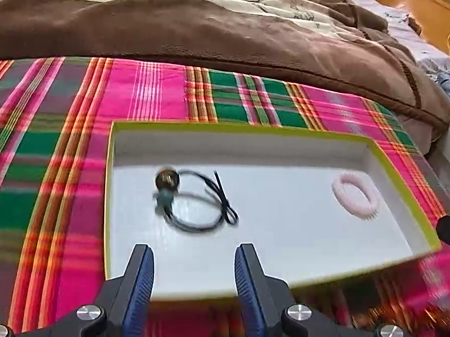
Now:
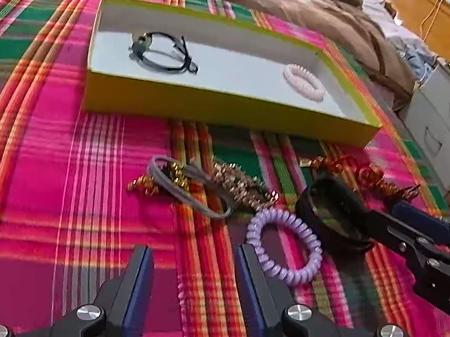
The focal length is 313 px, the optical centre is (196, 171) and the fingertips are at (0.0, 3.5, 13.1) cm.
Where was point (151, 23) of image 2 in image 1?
[176, 148]
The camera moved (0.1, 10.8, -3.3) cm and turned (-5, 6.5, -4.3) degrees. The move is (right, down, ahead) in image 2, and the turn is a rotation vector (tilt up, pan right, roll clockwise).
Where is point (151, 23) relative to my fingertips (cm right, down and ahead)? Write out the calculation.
In image 1: (176, 148)
Lens distortion: too large to triangulate
Estimated depth ≈ 30.1 cm
Right of the camera ≈ -4.7 cm
Down from the camera ≈ -15.6 cm
Offset = (right, down, depth) - fingertips = (-4.7, -15.6, 30.1) - (0.0, 3.5, 13.1) = (-4.7, -19.1, 17.0) cm
Between the fingers? no
